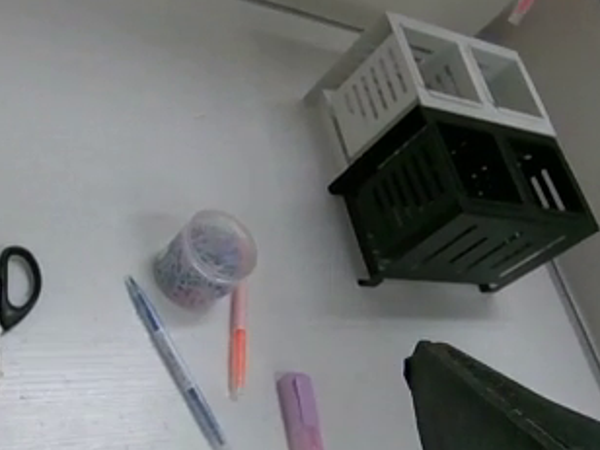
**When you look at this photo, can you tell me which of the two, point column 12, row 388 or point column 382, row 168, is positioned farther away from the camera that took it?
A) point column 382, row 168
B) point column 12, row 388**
A

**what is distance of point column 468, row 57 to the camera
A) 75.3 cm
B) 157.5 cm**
A

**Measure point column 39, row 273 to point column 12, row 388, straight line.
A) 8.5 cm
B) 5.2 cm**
A

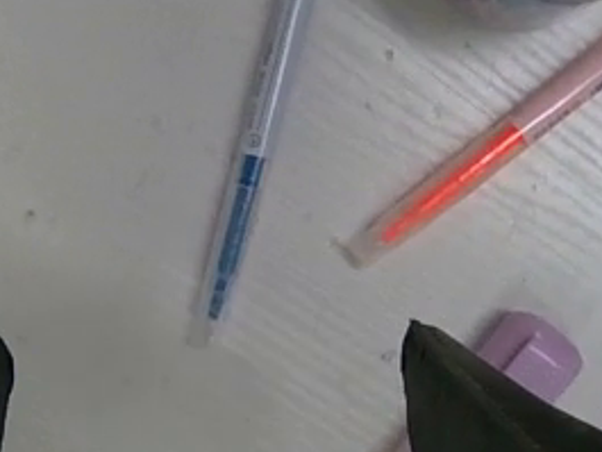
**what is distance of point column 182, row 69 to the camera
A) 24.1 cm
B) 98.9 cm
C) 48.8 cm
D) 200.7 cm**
A

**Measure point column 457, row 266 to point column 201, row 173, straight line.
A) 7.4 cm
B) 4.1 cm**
A

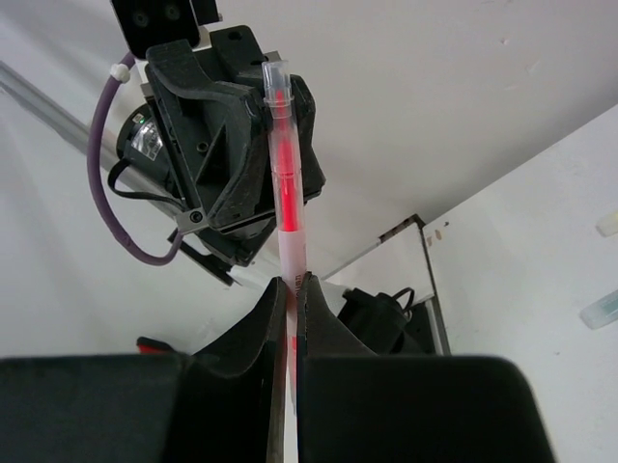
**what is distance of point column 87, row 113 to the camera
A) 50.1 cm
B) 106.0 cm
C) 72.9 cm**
C

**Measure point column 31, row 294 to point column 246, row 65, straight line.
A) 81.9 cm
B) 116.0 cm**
B

